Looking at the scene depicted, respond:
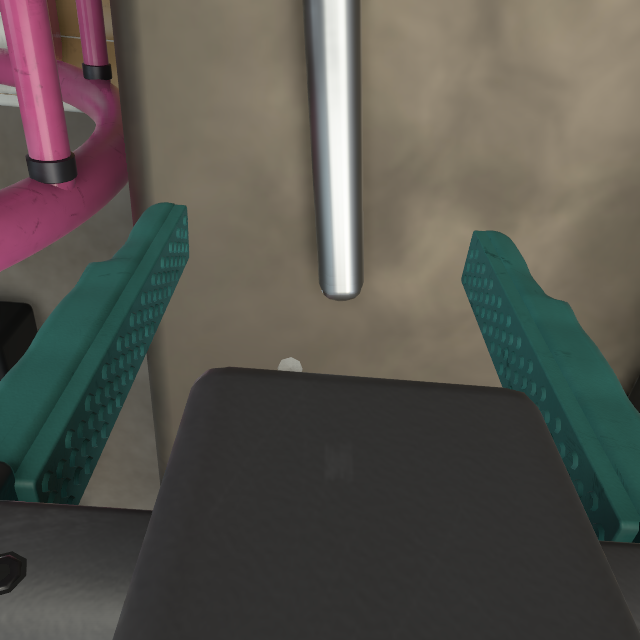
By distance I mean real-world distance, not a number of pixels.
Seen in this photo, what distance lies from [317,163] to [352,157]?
0.018m

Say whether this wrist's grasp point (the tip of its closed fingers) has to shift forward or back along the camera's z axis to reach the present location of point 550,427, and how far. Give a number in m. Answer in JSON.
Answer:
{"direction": "back", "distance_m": 0.062}

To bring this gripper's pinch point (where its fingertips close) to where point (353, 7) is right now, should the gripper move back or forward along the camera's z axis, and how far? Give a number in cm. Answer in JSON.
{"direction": "forward", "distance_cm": 7.8}

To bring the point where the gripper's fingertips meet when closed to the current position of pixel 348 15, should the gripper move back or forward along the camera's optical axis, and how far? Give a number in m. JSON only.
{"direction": "forward", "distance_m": 0.078}

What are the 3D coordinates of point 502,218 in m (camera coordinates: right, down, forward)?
(0.102, -0.057, 0.322)

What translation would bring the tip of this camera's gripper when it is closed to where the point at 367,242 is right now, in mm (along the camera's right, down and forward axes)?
(25, -22, 164)

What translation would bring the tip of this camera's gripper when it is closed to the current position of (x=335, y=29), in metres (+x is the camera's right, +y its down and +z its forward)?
(0.004, -0.103, 0.080)

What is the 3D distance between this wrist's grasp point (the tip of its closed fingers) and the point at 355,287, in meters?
0.155

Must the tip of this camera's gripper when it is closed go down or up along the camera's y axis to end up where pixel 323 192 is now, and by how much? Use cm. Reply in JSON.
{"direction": "up", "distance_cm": 4.2}

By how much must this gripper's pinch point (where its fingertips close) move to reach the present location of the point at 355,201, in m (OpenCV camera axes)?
(0.016, -0.038, 0.126)

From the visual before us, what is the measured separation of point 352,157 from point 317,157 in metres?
0.017

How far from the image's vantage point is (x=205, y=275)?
13.56 inches

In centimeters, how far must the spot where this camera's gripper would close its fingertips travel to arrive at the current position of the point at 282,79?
15.2

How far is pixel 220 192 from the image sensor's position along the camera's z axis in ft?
1.035

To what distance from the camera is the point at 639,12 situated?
0.264m

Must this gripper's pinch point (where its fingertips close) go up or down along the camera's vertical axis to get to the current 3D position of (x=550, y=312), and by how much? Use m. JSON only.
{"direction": "down", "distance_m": 0.021}

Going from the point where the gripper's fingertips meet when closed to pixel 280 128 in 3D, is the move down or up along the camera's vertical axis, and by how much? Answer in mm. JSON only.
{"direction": "up", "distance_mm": 77}

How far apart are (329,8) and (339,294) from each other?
0.142m

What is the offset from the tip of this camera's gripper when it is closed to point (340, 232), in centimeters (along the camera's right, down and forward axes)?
(0.8, -2.4, 13.3)

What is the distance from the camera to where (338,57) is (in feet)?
0.831
